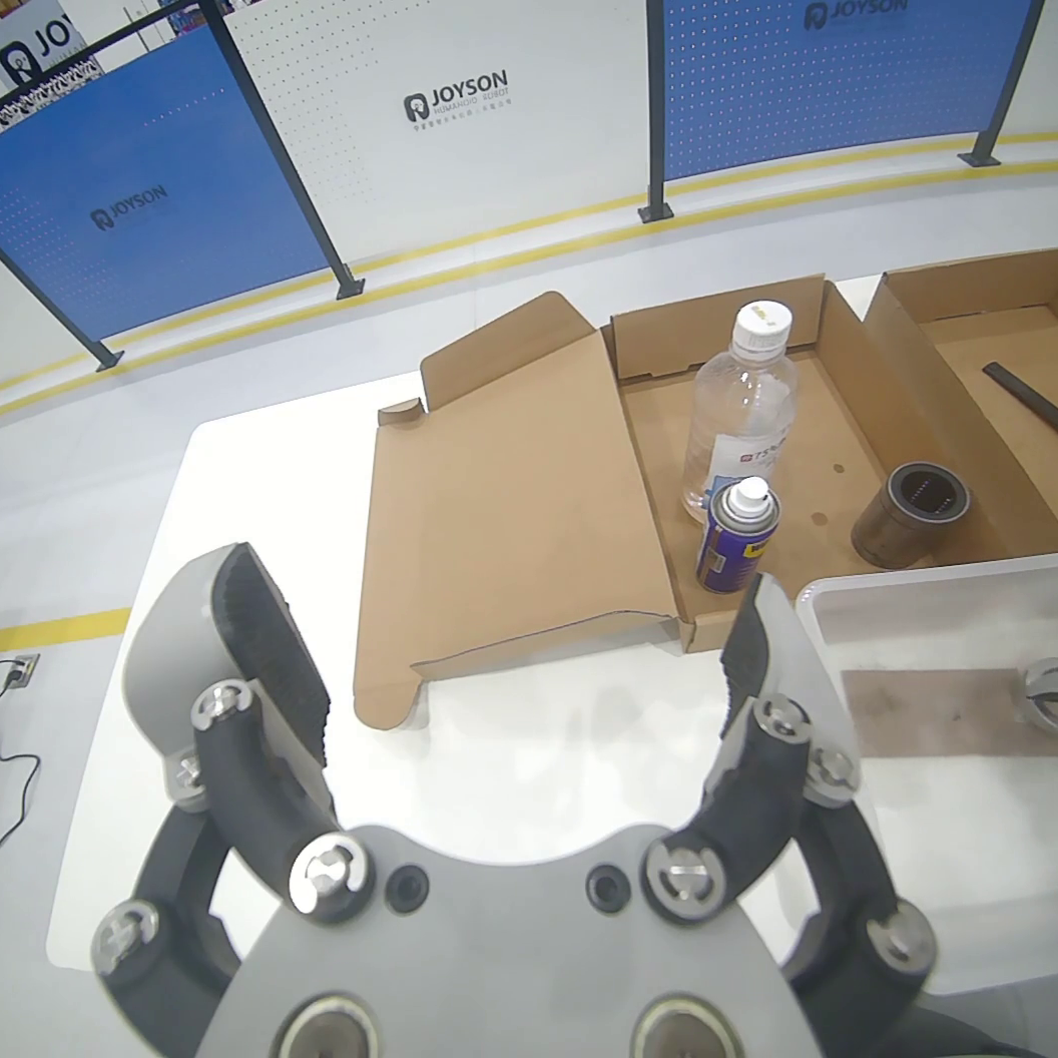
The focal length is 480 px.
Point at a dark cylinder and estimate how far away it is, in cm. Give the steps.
Position in the image: (906, 510)
Edges: (867, 561), (950, 471)
Size in pixels = sqrt((950 - 867)**2 + (561 - 471)**2) = 122 px
Real size ~ 8.2 cm
Depth = focal length * real size / size in pixels = 480 * 8.2 / 122 = 32.3 cm
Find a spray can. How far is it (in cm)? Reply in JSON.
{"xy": [739, 535], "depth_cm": 30.7}
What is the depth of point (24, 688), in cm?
151.0
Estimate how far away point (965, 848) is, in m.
0.27
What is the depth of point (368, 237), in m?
2.20
